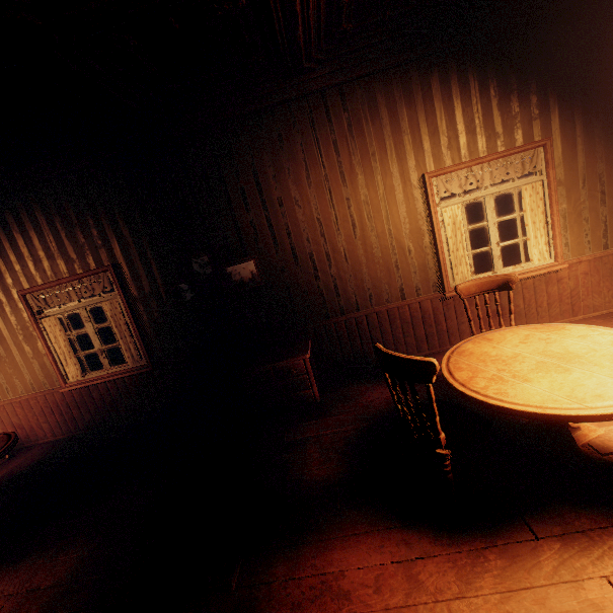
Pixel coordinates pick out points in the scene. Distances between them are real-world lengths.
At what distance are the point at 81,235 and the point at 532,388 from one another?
18.1 ft

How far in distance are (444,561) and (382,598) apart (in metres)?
0.44

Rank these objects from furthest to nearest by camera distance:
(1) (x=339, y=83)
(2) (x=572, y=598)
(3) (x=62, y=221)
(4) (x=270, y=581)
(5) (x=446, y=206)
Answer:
1. (3) (x=62, y=221)
2. (5) (x=446, y=206)
3. (1) (x=339, y=83)
4. (4) (x=270, y=581)
5. (2) (x=572, y=598)

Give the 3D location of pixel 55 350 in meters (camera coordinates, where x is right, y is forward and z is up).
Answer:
(-3.89, 5.02, -0.67)

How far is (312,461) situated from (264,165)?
3624mm

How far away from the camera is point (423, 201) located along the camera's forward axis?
4317 millimetres

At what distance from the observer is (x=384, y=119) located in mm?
4116

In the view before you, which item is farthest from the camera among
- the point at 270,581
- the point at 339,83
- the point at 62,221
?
the point at 62,221

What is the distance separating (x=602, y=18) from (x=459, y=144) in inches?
77.6

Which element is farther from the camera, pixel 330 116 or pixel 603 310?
pixel 603 310

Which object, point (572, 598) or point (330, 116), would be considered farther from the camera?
point (330, 116)

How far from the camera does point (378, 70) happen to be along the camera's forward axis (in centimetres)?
393

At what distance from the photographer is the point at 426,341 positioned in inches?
186

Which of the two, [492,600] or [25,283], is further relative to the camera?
[25,283]

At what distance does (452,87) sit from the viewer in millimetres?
4005

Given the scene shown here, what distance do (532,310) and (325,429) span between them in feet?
11.0

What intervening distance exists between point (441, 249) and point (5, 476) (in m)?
6.91

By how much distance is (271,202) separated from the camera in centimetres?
441

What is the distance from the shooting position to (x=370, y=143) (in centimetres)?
419

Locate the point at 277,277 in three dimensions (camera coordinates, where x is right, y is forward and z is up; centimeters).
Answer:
(-42, 464, 42)

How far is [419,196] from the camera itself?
4306 millimetres

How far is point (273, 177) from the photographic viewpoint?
14.2ft

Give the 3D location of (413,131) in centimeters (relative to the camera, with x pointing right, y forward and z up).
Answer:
(136, 413, 222)
